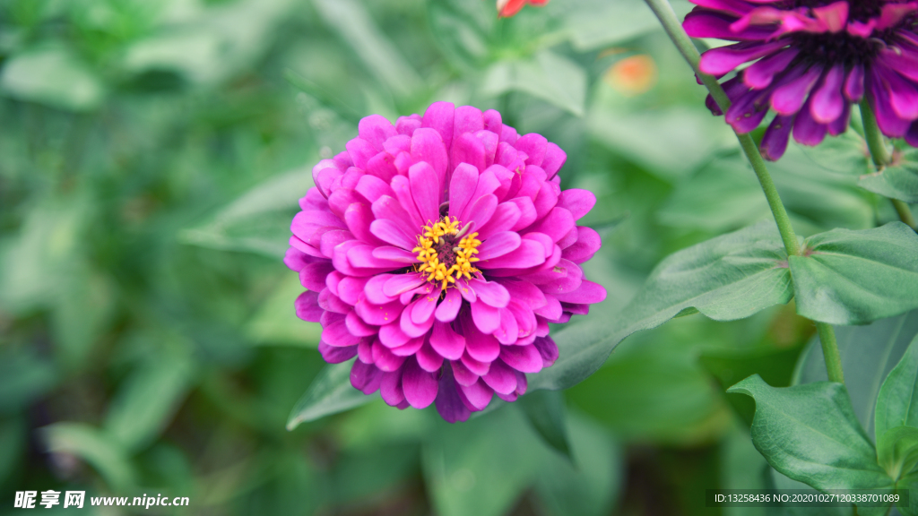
Prompt: open gripper how much for the purple flower at <442, 259> in centimeters?
Response: 8

Prompt: Guess how far the purple petal at <450, 399> is from the lens. I need it in centimeters.
Response: 17

Prompt: How far should the jaws open to grab the flower center disc at <446, 252> in centimeters?
Response: 2

